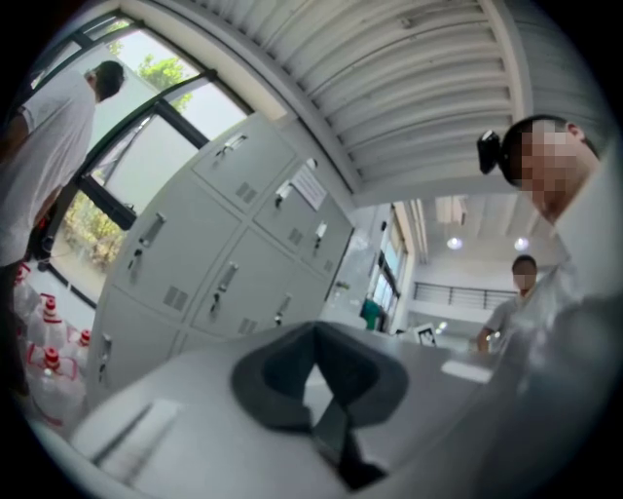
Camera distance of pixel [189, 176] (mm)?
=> 375 mm
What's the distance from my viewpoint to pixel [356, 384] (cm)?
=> 6.2 cm
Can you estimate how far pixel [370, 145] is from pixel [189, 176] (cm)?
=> 174.5 cm
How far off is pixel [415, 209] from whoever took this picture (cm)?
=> 421.5 cm
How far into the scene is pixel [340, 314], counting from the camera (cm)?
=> 86.6 cm
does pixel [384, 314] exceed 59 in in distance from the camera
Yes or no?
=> yes
